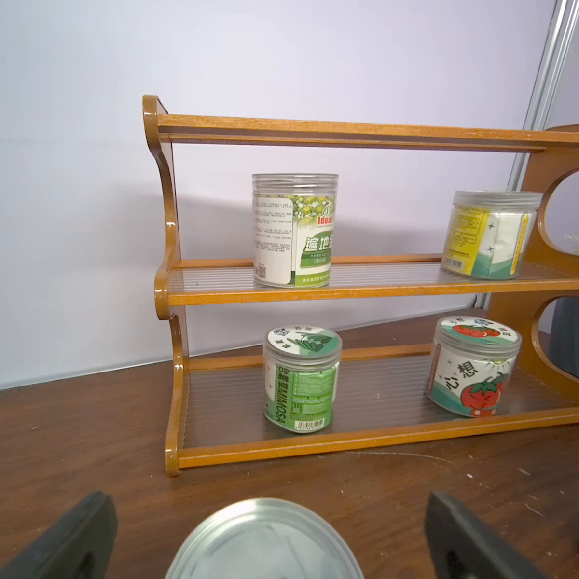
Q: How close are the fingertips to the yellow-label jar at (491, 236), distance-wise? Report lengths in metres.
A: About 0.372 m.
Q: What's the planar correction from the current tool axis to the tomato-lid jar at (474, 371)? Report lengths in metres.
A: Right by 0.225 m, down by 0.124 m.
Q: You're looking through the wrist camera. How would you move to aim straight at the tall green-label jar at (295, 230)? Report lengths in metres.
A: Right by 0.029 m, up by 0.014 m.
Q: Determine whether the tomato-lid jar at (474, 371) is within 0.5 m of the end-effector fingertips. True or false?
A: True.
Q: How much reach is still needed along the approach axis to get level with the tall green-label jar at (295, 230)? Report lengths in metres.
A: About 0.240 m.
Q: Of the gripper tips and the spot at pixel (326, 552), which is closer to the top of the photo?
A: The gripper tips.
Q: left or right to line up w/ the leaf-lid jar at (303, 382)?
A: Right.
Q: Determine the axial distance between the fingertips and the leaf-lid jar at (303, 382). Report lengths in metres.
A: About 0.195 m.
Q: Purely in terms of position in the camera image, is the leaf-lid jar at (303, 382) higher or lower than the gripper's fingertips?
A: Higher.
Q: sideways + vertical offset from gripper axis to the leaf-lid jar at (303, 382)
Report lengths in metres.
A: Right by 0.038 m, down by 0.115 m.
